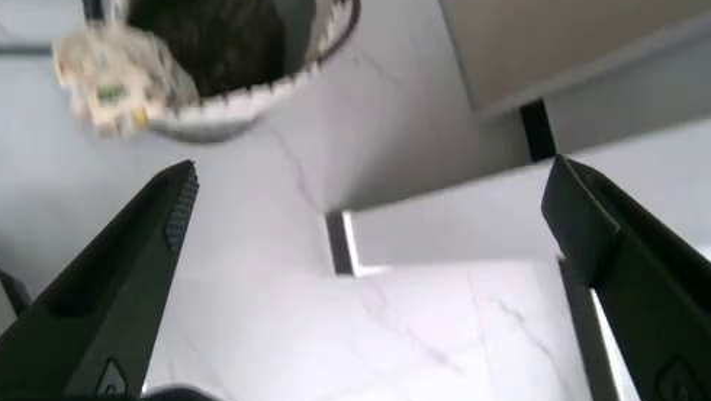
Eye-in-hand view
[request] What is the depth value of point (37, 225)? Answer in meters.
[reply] Approximately 0.874 metres
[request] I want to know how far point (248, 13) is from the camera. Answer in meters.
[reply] Approximately 1.042 metres
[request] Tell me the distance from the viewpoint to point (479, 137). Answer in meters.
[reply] Approximately 1.457 metres
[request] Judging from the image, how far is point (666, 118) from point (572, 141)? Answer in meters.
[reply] Approximately 0.267 metres
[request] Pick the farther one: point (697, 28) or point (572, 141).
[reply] Point (572, 141)
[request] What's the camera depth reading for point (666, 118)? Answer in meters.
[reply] Approximately 1.159 metres
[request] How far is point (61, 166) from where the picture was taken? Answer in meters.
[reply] Approximately 0.903 metres
